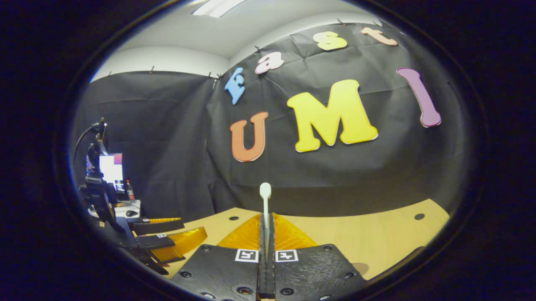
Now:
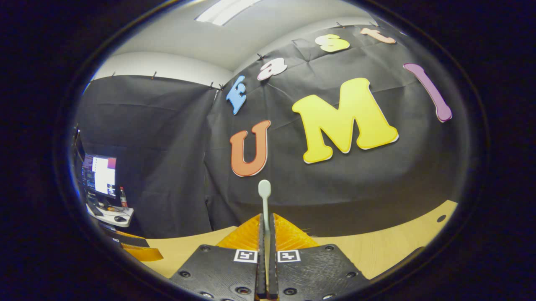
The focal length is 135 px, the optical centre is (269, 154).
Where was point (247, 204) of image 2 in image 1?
[247, 186]
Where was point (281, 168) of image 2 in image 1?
[276, 154]
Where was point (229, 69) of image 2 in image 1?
[227, 57]
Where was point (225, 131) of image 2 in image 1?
[225, 119]
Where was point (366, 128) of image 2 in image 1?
[350, 126]
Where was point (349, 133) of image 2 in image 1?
[335, 129]
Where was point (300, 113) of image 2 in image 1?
[294, 108]
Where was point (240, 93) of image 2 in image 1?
[238, 85]
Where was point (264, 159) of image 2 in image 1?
[261, 146]
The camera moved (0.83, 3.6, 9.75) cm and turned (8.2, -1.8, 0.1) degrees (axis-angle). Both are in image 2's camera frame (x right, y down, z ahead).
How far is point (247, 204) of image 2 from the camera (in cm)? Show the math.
Match in image 1: (247, 186)
Lens distortion: too large to triangulate
Estimated depth ≈ 67.2 cm
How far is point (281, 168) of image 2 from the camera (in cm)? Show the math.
Match in image 1: (276, 154)
Lens distortion: small
Corrected for the turn = (276, 154) rotated by (-8.2, 1.8, -0.1) degrees = (280, 173)
Disparity in y = 173 − 168 = 5 px, too small to triangulate
Estimated depth ≈ 56.6 cm
